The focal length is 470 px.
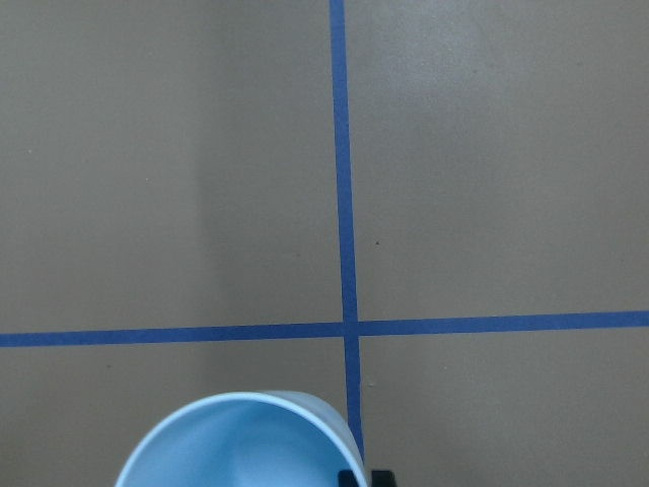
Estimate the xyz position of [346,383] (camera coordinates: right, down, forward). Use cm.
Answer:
(1.5, 9.6, 31.7)

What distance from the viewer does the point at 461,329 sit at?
1.013 feet

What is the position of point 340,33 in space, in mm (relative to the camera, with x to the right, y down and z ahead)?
(11, -143, 322)

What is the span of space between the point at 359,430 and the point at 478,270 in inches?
5.26

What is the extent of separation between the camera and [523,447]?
303 mm

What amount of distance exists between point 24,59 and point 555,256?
40.5cm

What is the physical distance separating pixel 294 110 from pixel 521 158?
0.156 meters

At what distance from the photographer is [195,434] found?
21.1 cm

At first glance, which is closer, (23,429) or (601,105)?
(601,105)

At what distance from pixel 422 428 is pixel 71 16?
15.26 inches

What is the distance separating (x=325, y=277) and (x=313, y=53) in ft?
0.509

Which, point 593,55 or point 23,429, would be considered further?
point 23,429

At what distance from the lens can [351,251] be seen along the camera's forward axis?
31.8 cm

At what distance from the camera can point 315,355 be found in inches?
12.60

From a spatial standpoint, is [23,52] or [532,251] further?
[23,52]

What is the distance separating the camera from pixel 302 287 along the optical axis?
1.056ft

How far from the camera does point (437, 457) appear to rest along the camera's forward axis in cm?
31.0

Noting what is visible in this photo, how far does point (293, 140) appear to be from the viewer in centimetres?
32.4

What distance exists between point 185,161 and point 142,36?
9.8cm

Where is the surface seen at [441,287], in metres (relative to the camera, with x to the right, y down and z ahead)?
(0.078, 0.030, 0.311)

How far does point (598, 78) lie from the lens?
301mm
